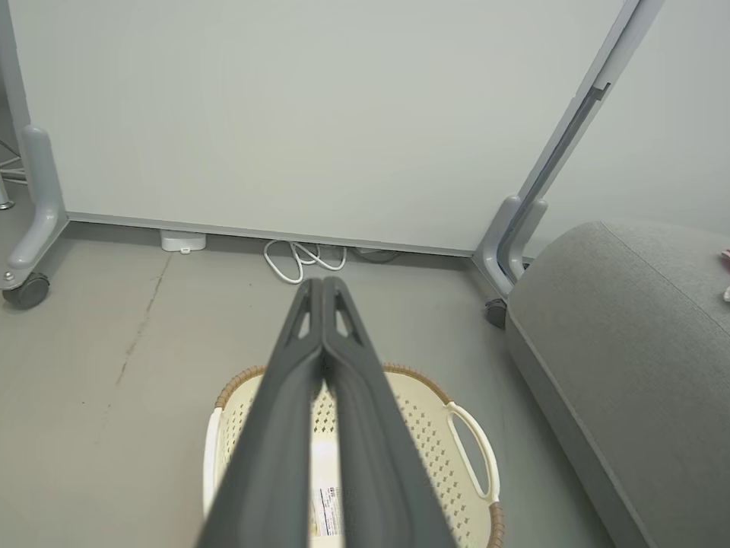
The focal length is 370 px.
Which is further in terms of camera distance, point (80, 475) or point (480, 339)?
point (480, 339)

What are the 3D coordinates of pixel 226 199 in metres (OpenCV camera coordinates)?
(-0.278, -0.151, 0.718)

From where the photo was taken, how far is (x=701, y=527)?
39.0cm

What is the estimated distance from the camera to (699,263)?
51.4cm

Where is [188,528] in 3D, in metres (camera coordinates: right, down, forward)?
(-0.209, 0.303, 0.422)

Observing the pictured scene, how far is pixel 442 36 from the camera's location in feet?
2.010

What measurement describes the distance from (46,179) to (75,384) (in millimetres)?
382

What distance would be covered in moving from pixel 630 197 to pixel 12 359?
1.295m

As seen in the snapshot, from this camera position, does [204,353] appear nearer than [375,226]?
Yes

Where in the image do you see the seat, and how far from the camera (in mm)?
[644,364], 479 mm

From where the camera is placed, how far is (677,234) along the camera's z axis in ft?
1.918

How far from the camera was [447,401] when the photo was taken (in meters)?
0.478

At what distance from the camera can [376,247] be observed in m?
0.882

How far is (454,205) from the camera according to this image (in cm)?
85.0

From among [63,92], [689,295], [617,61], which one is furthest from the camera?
[617,61]

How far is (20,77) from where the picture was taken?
1.654ft

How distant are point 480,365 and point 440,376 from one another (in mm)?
103

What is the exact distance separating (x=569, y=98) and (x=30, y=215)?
1.154m
